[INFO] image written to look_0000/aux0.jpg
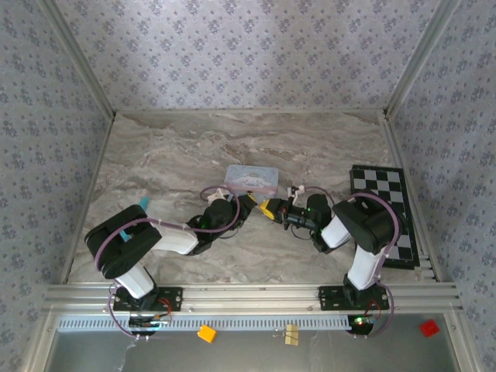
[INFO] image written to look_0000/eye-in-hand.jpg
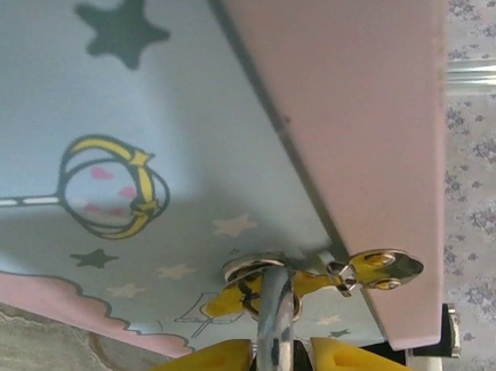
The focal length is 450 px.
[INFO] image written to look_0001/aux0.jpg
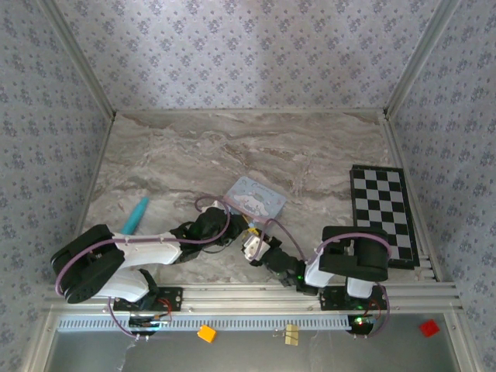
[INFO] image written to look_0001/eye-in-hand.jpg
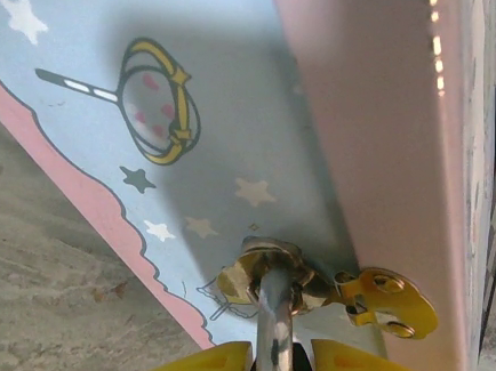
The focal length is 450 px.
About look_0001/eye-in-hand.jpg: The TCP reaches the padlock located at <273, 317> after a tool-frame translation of 0.000 m right, 0.021 m up and 0.010 m back.
